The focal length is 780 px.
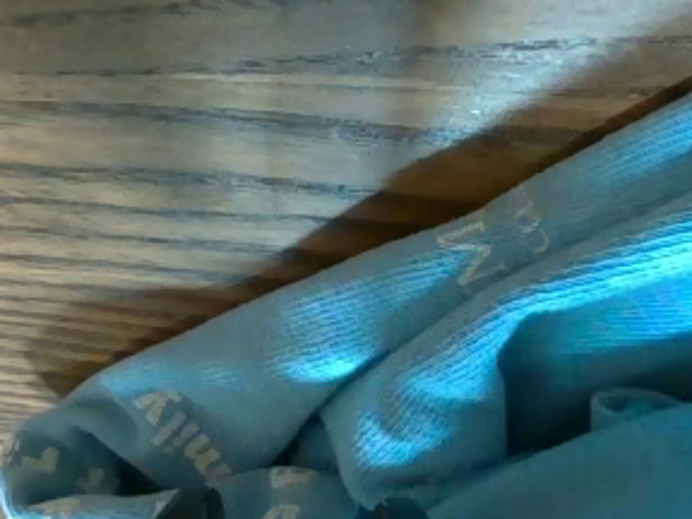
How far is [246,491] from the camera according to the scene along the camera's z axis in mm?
119

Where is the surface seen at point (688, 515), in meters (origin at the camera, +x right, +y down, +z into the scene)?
(0.040, 0.030, 0.093)

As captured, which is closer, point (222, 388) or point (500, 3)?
point (500, 3)

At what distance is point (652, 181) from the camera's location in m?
0.091

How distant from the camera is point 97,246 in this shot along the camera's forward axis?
0.364 ft

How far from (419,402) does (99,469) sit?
0.188ft

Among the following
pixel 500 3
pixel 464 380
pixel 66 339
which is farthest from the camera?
pixel 66 339

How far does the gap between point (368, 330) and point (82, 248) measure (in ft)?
0.141

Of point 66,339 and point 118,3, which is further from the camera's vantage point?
point 66,339

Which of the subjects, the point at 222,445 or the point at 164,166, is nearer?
the point at 164,166

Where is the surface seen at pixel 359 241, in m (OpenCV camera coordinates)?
(0.002, -0.002, 0.107)

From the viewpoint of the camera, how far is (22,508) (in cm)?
12.5

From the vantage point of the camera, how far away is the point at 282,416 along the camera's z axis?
0.117m

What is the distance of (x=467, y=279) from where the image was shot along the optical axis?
3.98 inches

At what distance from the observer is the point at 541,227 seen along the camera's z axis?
9.7 cm

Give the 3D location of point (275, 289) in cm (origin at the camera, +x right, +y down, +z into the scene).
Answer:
(-1.1, 0.4, 11.4)

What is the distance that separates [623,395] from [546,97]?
42mm

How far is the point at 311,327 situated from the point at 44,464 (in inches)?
2.13

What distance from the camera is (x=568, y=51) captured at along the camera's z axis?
8.5cm

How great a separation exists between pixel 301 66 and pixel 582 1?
0.100ft

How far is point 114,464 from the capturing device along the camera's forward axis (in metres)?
0.128

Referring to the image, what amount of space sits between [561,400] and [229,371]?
0.154ft

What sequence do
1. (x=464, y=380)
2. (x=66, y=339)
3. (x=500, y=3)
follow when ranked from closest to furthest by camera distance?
(x=500, y=3)
(x=464, y=380)
(x=66, y=339)
